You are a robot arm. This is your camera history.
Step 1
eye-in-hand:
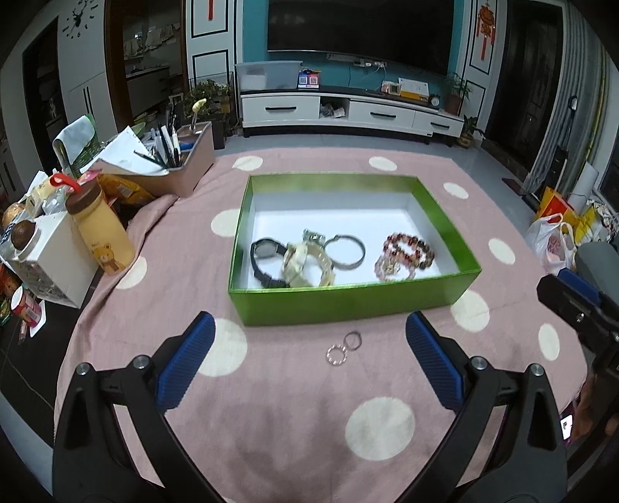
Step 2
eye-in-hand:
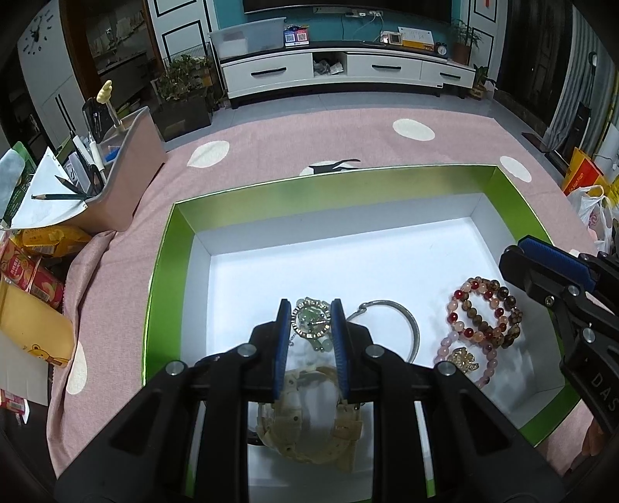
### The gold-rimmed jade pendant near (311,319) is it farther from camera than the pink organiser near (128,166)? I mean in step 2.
No.

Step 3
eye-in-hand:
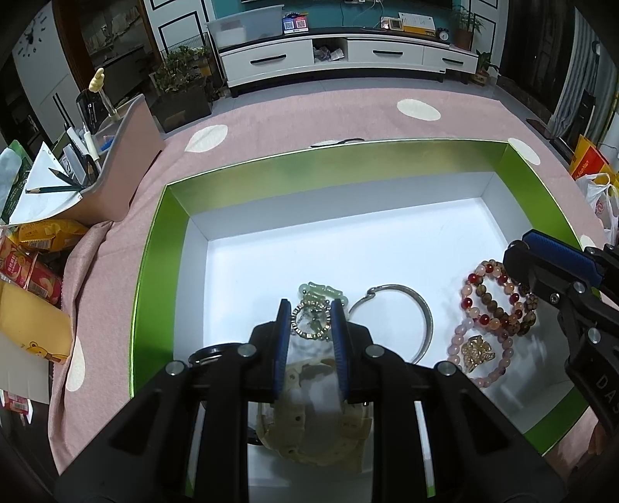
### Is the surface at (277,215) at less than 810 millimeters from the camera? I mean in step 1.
Yes.

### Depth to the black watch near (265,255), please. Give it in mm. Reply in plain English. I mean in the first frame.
Relative to the camera, the black watch near (265,255) sits at a depth of 310 millimeters.

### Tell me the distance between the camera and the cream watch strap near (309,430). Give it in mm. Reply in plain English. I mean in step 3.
In camera coordinates, the cream watch strap near (309,430) has a depth of 113 millimeters.

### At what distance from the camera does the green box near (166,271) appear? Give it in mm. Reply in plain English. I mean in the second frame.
Measured from the camera, the green box near (166,271) is 130 millimeters away.

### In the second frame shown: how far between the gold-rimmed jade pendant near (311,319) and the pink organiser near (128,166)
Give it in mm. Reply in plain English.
Between the gold-rimmed jade pendant near (311,319) and the pink organiser near (128,166), the distance is 297 millimeters.

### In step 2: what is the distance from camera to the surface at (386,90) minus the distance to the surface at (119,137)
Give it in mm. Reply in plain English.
Behind the surface at (119,137), at a greater camera distance, sits the surface at (386,90), by 1228 millimeters.

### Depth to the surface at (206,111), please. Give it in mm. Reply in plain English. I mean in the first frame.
From the lens, the surface at (206,111) is about 1547 millimeters away.

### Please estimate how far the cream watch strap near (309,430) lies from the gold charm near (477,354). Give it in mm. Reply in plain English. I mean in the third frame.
In the real scene, the cream watch strap near (309,430) and the gold charm near (477,354) are separated by 118 millimeters, point to point.

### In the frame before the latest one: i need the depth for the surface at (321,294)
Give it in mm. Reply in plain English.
The scene depth at the surface at (321,294) is 181 millimeters.

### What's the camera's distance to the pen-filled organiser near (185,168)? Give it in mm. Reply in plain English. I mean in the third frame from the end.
Looking through the camera, the pen-filled organiser near (185,168) is about 384 millimeters away.

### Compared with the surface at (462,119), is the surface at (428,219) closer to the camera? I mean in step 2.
Yes.

